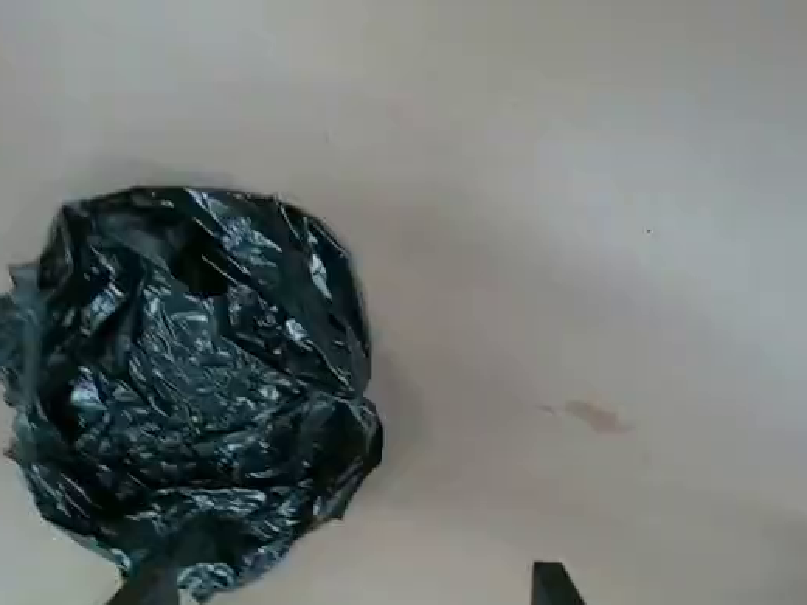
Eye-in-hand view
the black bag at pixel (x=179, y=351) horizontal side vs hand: Left.
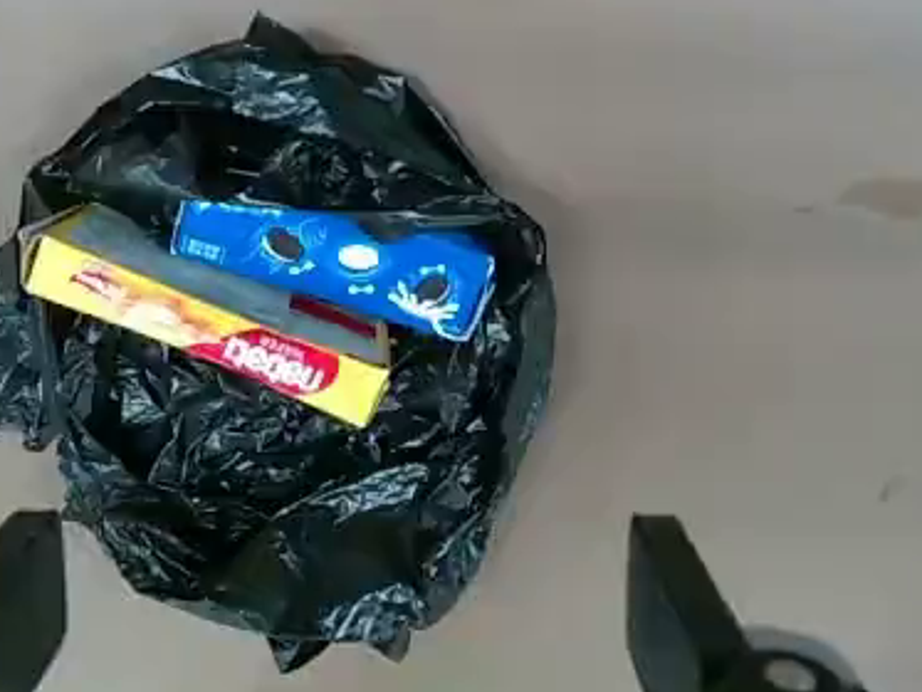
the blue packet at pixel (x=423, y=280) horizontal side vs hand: Right.
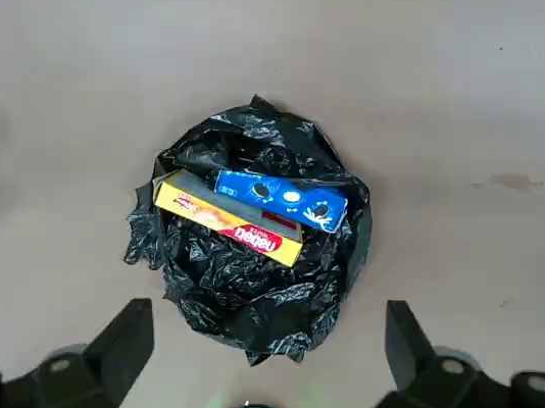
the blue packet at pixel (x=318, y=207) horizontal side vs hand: Right.
